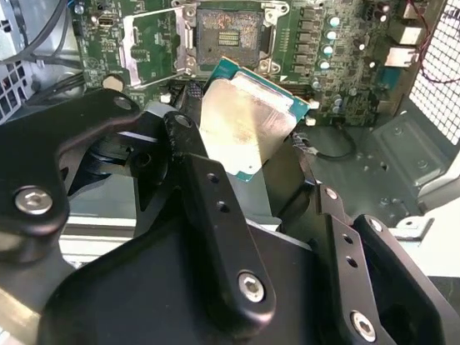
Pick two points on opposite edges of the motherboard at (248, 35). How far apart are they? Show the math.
Real size ≈ 30.2 cm
Endpoints: (75, 35), (422, 35)
Apparent size = 422 - 75 = 347 px
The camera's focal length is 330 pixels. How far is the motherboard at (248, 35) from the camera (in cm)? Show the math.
Distance from the camera = focal length · real size / apparent size = 330 · 30.2 / 347 = 28.7 cm
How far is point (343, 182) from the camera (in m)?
0.290
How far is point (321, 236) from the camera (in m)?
0.093
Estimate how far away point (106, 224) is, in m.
0.235
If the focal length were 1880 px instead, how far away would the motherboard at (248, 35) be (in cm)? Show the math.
Distance from the camera = focal length · real size / apparent size = 1880 · 30.2 / 347 = 163.6 cm
